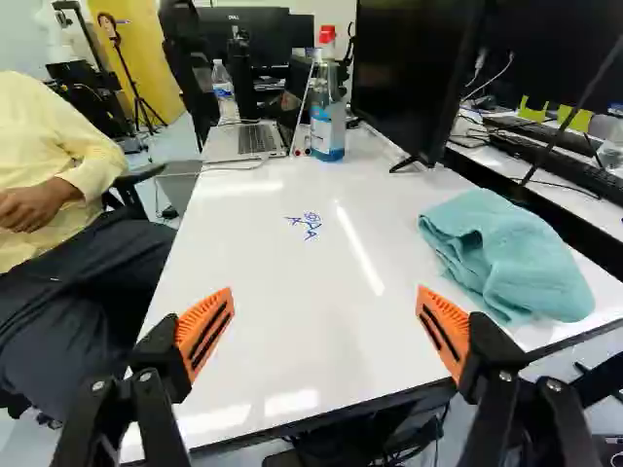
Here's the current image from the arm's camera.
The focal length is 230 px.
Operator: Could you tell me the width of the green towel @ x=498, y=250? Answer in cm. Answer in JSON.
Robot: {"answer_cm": 11.4}
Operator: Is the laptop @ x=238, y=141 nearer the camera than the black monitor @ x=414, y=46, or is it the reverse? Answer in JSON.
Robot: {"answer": "black monitor"}
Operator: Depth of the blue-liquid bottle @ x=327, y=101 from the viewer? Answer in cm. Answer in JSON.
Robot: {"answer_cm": 53.4}
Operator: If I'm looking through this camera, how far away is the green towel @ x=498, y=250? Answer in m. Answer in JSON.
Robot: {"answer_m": 0.272}
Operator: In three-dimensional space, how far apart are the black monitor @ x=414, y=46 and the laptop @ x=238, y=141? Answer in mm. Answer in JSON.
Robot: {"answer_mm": 495}
